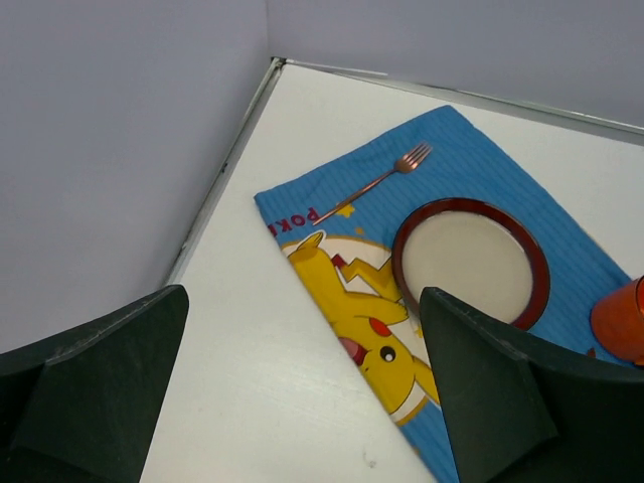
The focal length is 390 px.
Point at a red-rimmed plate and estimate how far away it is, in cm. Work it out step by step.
Position in the image: (468, 261)
Opposite edges: (392, 249), (549, 271)
Apparent span = √((549 − 392)² + (271 − 249)²) = 159 px
True span ≈ 20.0 cm
Distance from the camera = focal length × true span ÷ apparent span = 390 × 20.0 ÷ 159 = 49.1 cm
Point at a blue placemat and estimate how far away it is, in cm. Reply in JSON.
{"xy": [474, 161], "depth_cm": 58.5}
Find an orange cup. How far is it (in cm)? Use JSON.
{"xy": [623, 317], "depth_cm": 42.9}
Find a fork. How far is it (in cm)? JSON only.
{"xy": [408, 162], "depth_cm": 58.2}
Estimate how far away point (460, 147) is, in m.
0.596
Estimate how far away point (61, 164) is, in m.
0.320
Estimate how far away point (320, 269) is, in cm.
51.1
